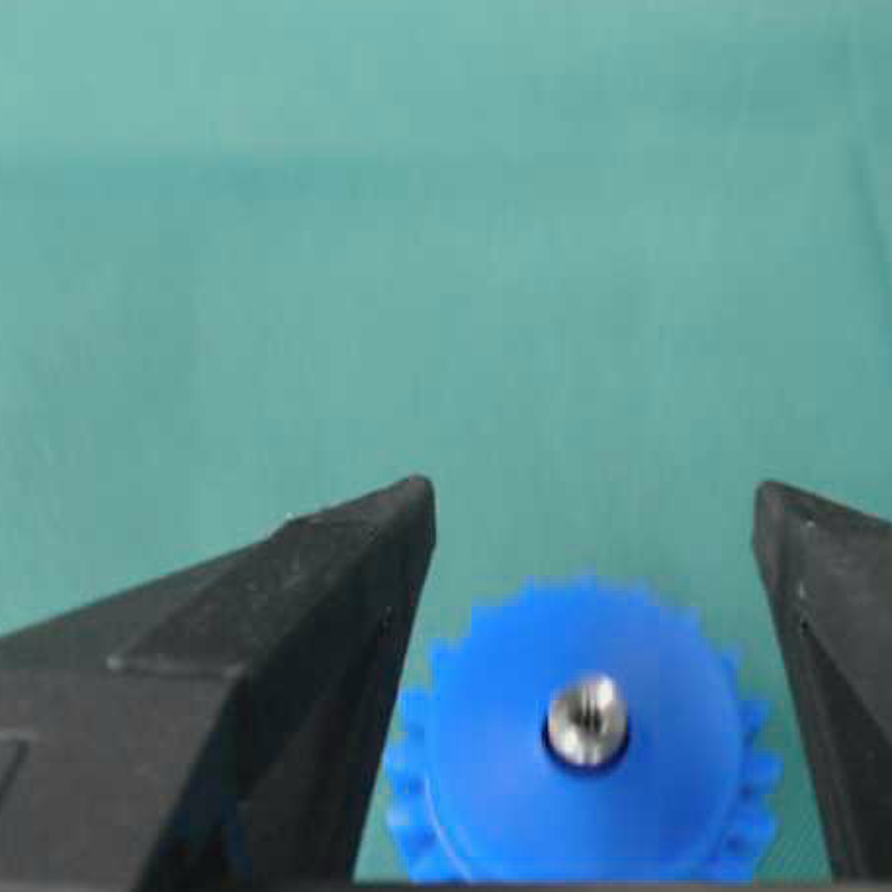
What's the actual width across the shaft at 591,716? roughly 1.2 centimeters
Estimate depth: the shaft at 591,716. roughly 19.3 centimeters
